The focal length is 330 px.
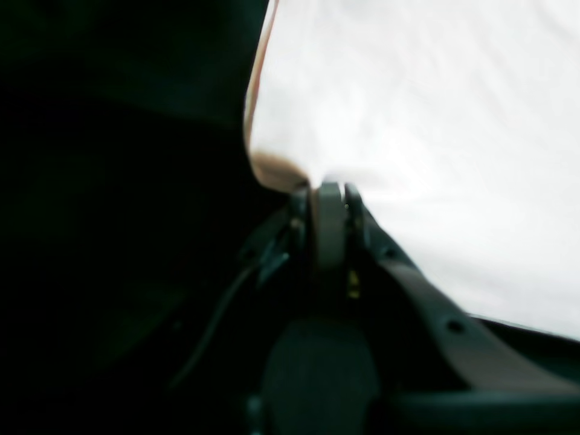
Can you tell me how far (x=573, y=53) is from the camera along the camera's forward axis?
0.778 ft

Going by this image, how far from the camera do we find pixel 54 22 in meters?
0.218

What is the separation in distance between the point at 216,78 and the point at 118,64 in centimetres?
6.2

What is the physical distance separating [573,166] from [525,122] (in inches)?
1.83

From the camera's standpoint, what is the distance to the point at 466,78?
0.234 meters

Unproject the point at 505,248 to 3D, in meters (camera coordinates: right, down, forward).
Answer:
(0.143, 0.020, 0.204)

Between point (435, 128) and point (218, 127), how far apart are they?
0.150 meters

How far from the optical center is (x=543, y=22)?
9.57 inches

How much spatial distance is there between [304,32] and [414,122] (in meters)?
0.100

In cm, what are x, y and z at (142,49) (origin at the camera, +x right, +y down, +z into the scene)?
(-9.5, -11.0, 22.5)

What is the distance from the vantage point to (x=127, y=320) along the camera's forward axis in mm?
191

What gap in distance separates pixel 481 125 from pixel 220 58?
0.190m

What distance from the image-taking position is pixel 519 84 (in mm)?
233

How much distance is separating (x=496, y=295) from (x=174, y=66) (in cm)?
25.6

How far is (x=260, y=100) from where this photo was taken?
22.0cm

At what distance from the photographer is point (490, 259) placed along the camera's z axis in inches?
7.92

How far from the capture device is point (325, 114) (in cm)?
21.8

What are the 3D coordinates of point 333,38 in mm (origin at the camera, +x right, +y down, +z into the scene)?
(32, -128, 233)
